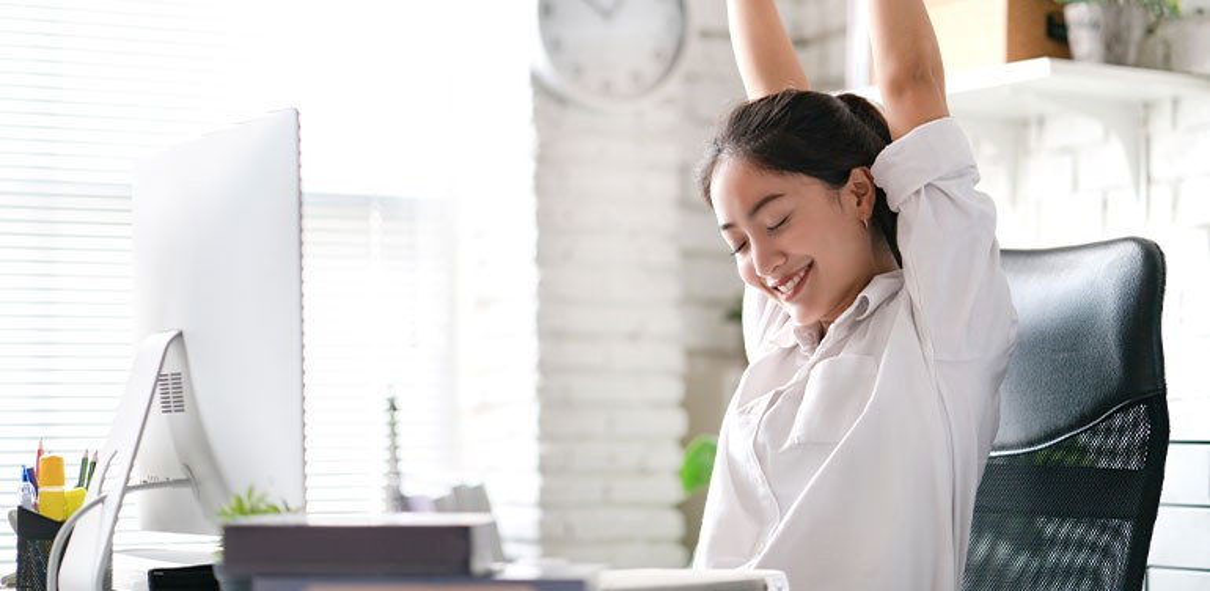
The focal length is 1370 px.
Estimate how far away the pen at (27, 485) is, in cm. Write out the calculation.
Edge pixels: (28, 466), (28, 508)
Actual size across the line of sight ≈ 4.6 cm
Size in pixels = 508 − 466 = 42 px
Depth = focal length × actual size ÷ size in pixels = 1370 × 4.6 ÷ 42 = 150.0 cm
